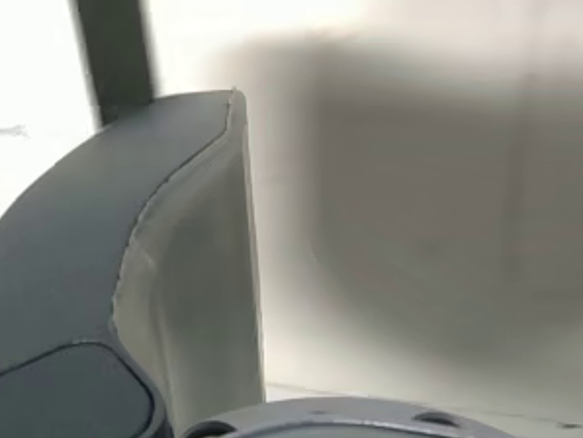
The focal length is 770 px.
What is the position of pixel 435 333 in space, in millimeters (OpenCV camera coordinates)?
(42, 33, 231)

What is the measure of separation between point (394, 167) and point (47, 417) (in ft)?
0.471

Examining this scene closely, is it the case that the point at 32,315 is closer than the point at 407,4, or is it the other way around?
the point at 32,315

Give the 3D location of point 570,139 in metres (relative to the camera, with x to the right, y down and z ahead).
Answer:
(0.067, -0.019, 0.187)

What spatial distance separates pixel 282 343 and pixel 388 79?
0.319ft

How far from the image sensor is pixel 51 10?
18.8 centimetres

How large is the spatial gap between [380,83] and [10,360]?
13.1cm

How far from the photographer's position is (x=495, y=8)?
6.72 inches

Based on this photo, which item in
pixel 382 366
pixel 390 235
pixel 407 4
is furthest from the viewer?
pixel 382 366

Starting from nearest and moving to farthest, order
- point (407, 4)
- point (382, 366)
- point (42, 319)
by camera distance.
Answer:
point (42, 319), point (407, 4), point (382, 366)

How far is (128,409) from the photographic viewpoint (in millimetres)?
68

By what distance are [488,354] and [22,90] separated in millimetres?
154

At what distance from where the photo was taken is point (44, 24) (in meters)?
0.191

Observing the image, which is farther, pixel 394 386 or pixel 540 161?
pixel 394 386

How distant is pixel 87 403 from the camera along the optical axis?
6.9 cm

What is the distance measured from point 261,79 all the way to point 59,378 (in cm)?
13.0

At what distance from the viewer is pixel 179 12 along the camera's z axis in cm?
18.3

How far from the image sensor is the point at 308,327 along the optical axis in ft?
0.782

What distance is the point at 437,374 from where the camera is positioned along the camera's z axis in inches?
9.49

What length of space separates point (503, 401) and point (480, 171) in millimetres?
85

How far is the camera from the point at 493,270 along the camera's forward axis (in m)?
0.214

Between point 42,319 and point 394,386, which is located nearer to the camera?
point 42,319

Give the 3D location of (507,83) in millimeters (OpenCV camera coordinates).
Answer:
(50, -32, 181)
